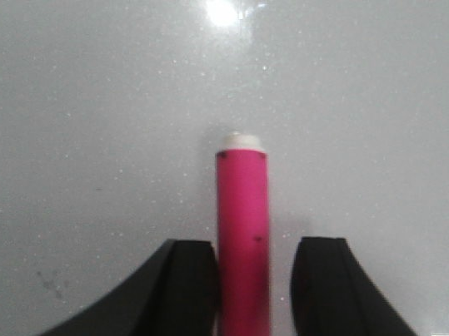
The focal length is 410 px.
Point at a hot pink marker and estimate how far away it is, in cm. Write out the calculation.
Pixel: (241, 250)
Edge pixels: (219, 266), (269, 266)
Apparent span = 269 − 219 = 50 px
True span ≈ 1.3 cm
Distance = focal length × true span / apparent span = 410 × 1.3 / 50 = 10.7 cm
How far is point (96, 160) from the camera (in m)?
0.128
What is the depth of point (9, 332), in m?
0.123
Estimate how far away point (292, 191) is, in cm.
12.6
